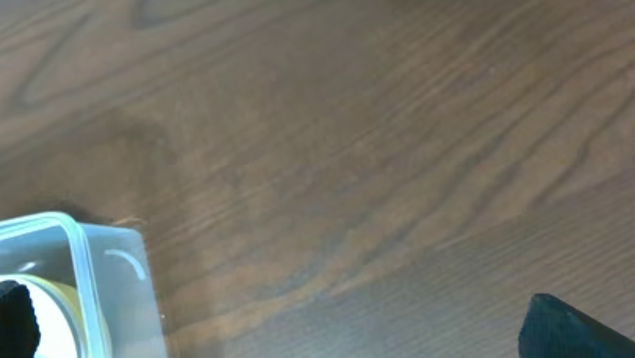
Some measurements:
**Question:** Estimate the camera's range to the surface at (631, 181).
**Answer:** About 323 mm.

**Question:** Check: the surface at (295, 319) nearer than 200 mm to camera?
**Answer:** nope

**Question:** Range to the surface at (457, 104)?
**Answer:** 346 mm or so.

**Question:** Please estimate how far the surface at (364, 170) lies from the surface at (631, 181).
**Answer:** It comes to 160 mm.

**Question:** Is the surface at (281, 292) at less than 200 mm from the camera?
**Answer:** nope

